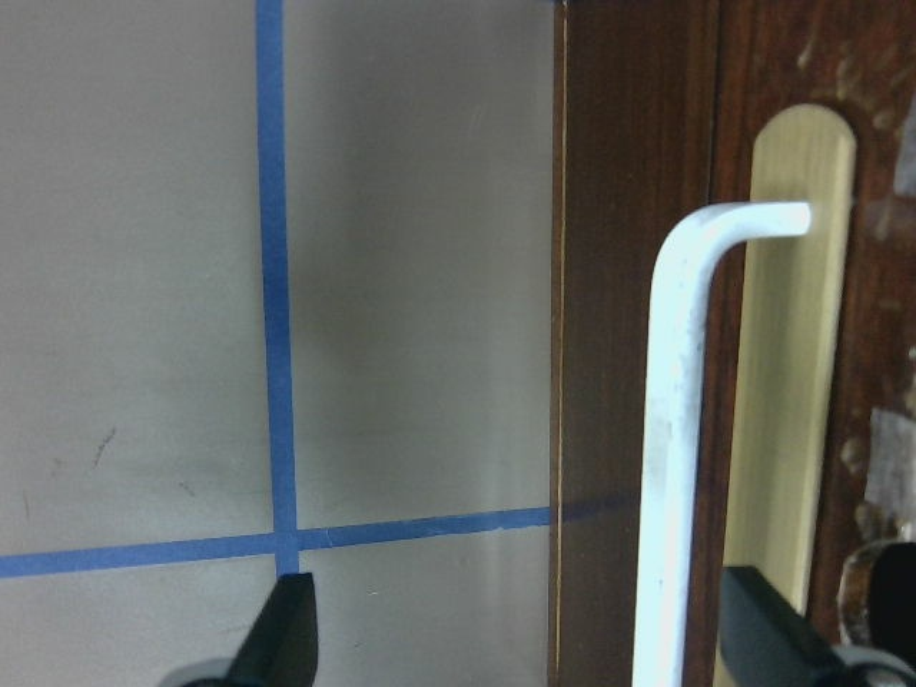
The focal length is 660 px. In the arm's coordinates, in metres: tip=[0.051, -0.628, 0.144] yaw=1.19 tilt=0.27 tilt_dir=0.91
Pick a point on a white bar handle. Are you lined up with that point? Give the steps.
White bar handle: pixel (669, 458)
Going straight down, the gripper lands at: (405, 414)
Error right in the picture ~ 0.035 m
Error up in the picture ~ 0.031 m (measured parallel to the ground, though from here the point appears below the landing spot)
Picture right, in the arm's axes = (cos(yaw), sin(yaw)) = (cos(1.19), sin(1.19)) = (0.372, 0.928)
Picture up, in the arm's axes = (-sin(yaw), cos(yaw)) = (-0.928, 0.372)
Move = error right * picture right + error up * picture up = 0.035 * (0.372, 0.928) + 0.031 * (-0.928, 0.372) = (-0.016, 0.044) m
New position = tip + move = (0.051, -0.628) + (-0.016, 0.044) = (0.035, -0.584) m
Length of the move = sqrt((-0.016)**2 + 0.044**2) = 0.047 m
Lined up (within 0.02 m)? 0.047 >= 0.02, so no
